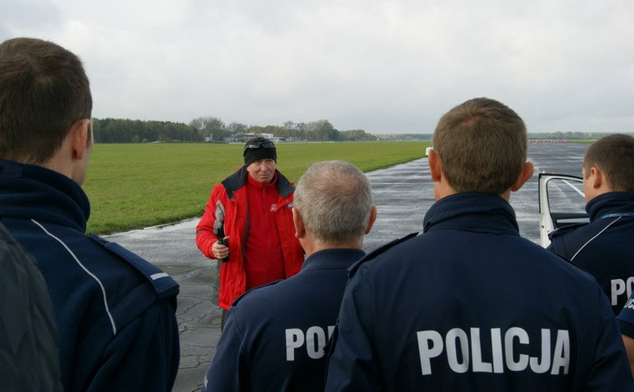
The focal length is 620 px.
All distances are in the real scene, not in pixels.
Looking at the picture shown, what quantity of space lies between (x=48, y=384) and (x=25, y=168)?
3.18ft

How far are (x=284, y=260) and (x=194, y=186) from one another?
78.3 feet

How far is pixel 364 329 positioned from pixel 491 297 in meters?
0.38

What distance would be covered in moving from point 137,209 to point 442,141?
17821mm

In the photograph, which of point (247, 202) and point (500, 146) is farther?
point (247, 202)

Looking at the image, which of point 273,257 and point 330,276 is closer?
point 330,276

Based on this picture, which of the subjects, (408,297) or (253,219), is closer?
(408,297)

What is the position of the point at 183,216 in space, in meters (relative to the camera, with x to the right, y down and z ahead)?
(-3.72, 0.57, 17.09)

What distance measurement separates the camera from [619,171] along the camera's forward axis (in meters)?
3.30

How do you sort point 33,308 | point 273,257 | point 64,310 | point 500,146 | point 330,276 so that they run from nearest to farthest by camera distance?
point 33,308 → point 64,310 → point 500,146 → point 330,276 → point 273,257

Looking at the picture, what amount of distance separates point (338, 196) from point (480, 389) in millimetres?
1008

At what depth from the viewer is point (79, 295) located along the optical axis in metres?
1.54

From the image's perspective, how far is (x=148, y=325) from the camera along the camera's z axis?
162 centimetres

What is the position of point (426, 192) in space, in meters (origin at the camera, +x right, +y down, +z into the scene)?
(4.07, -0.11, 22.81)

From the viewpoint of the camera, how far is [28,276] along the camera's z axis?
794 millimetres

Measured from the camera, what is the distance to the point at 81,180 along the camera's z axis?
1.82 metres

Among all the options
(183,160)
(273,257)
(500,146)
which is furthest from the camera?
(183,160)

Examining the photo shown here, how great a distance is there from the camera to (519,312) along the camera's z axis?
1.77 m

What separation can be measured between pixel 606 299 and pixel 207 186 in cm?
2641

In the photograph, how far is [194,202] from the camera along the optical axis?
2038 cm

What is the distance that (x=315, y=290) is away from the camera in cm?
234

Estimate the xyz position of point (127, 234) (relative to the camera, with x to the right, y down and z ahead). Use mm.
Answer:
(-4321, 876, 14016)

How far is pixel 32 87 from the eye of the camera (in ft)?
5.35
